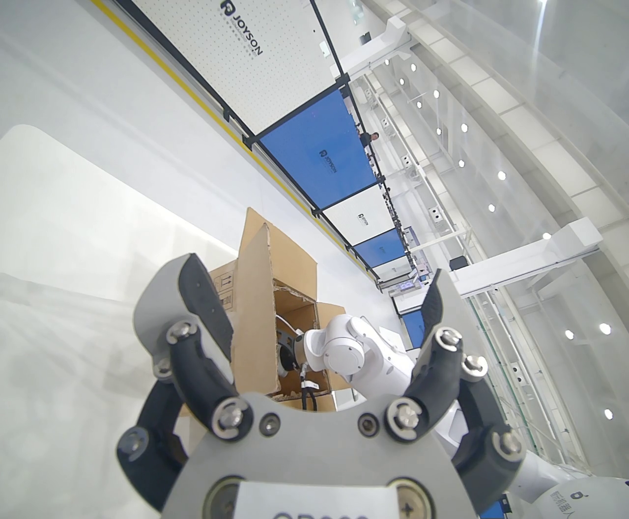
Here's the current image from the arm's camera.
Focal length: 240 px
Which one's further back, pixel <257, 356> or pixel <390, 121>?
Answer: Pixel <390, 121> is farther.
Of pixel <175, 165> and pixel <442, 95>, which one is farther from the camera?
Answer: Pixel <442, 95>, I'd say.
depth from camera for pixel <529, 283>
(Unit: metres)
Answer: About 6.46 m from the camera.
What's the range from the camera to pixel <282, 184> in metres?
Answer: Somewhere near 2.89 m.
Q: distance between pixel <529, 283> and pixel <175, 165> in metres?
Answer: ~8.65 m
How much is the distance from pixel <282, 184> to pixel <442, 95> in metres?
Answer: That's roughly 6.40 m.
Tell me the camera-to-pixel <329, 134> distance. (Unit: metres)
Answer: 2.53 m or so.
